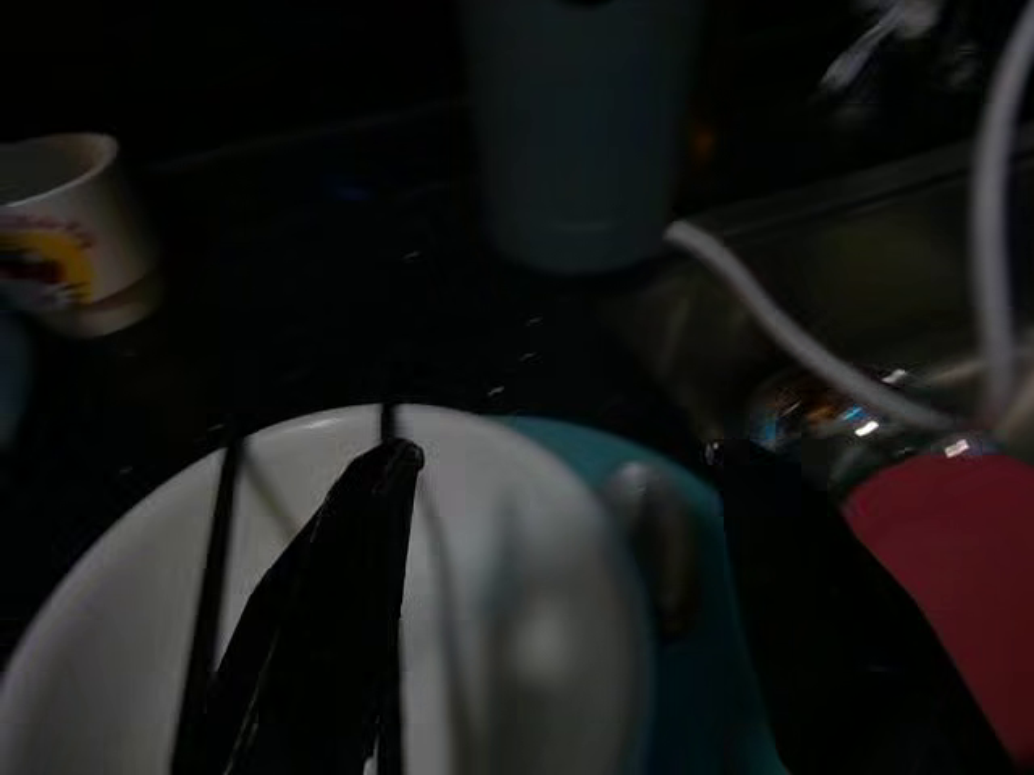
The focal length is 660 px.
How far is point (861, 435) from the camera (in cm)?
46.7
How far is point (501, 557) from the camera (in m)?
0.203
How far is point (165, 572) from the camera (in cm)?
17.9
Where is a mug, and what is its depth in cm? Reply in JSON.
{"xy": [63, 234], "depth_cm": 31.8}
